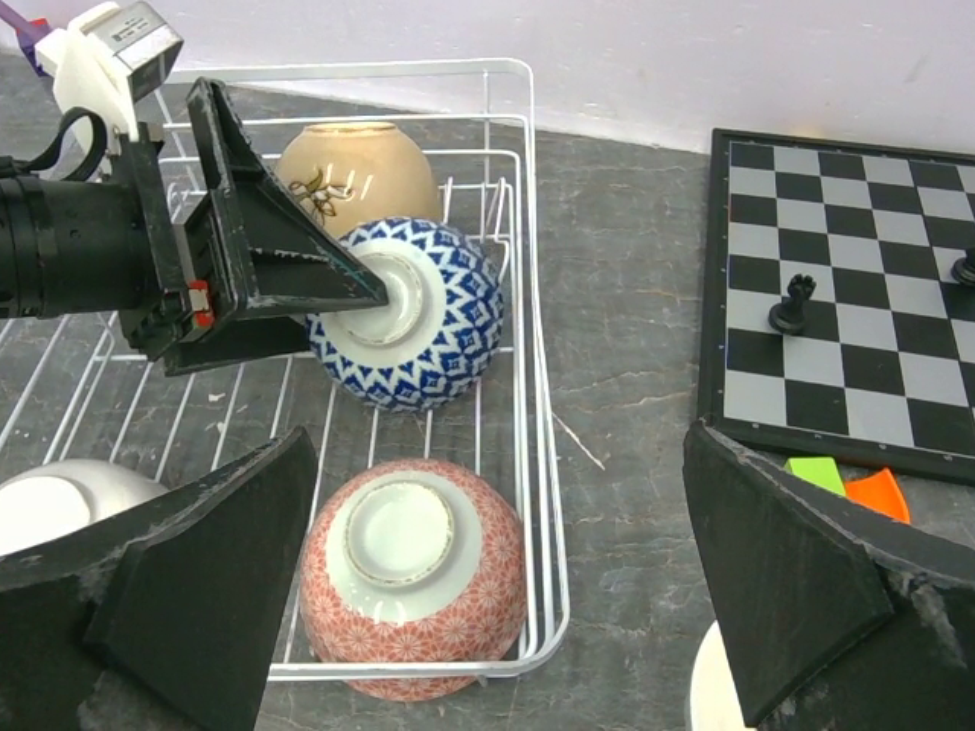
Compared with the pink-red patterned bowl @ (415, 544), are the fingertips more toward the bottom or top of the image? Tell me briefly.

The fingertips are nearer the top of the image than the pink-red patterned bowl @ (415, 544).

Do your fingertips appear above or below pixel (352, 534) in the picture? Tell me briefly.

In the picture, the fingertips are above pixel (352, 534).

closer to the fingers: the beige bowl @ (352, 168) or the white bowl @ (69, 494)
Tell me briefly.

closer: the white bowl

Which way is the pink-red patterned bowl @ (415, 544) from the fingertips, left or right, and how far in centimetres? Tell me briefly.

About 3.6 cm left.

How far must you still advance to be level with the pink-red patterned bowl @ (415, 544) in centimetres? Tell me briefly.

3.7 cm in the pointing direction.

